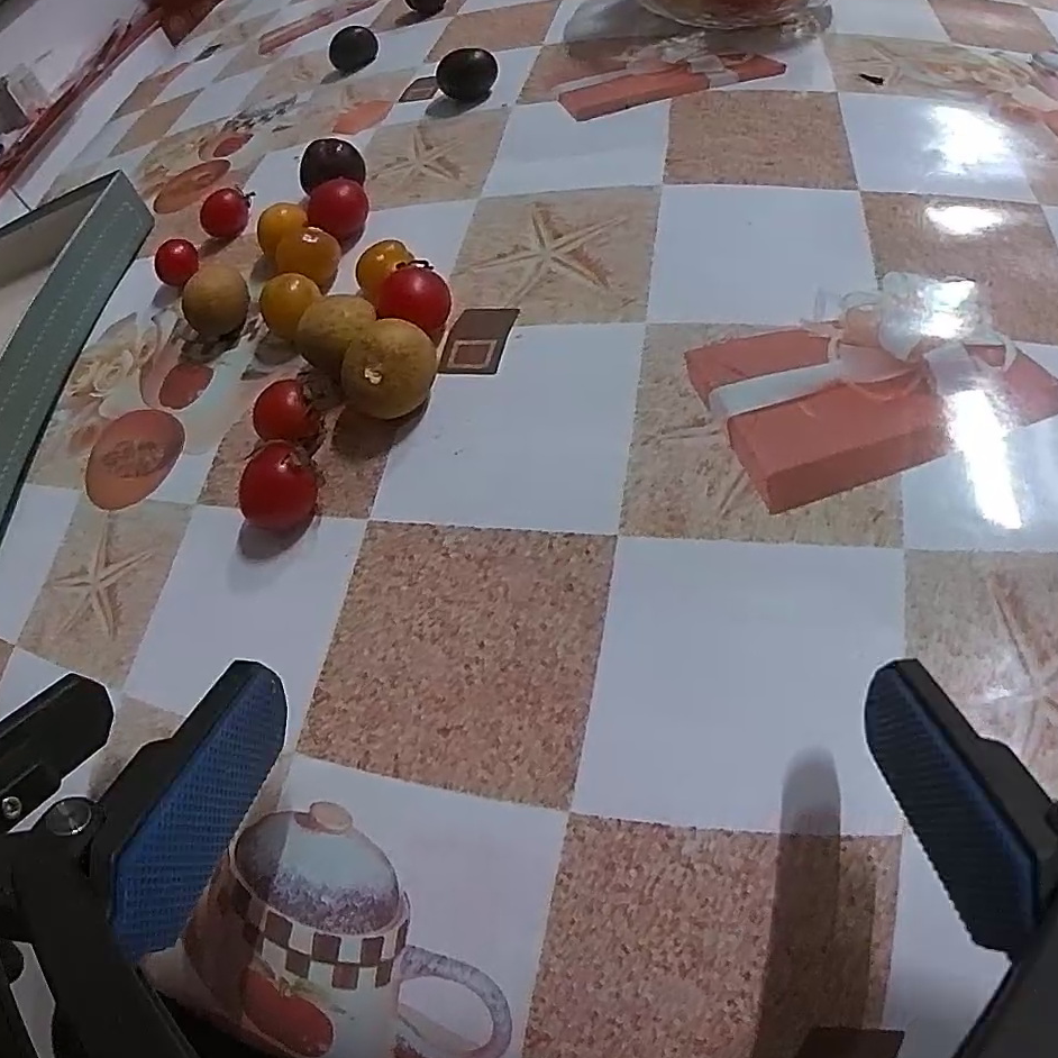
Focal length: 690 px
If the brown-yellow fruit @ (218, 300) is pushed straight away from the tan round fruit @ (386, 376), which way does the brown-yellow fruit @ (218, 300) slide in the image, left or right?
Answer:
left
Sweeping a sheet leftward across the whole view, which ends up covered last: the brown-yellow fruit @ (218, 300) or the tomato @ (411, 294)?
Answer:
the brown-yellow fruit
